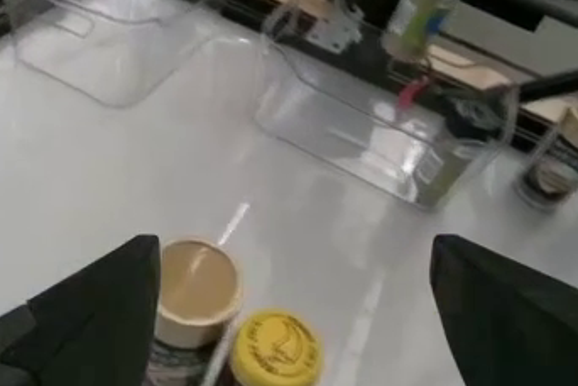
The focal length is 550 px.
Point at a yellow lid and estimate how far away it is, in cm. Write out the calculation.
Position in the image: (274, 361)
Edge pixels: (236, 336), (318, 376)
Apparent size = √((318 - 236)² + (376 - 336)²) = 91 px
Actual size ≈ 4.7 cm
Depth = focal length · actual size / apparent size = 550 · 4.7 / 91 = 28.4 cm
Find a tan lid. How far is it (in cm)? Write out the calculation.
Position in the image: (200, 276)
Edge pixels: (196, 346), (203, 243)
Apparent size = √((203 - 196)² + (346 - 243)²) = 103 px
Actual size ≈ 5.7 cm
Depth = focal length · actual size / apparent size = 550 · 5.7 / 103 = 30.4 cm
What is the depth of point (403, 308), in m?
0.464
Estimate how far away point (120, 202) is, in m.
0.473
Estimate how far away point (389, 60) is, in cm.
69.2
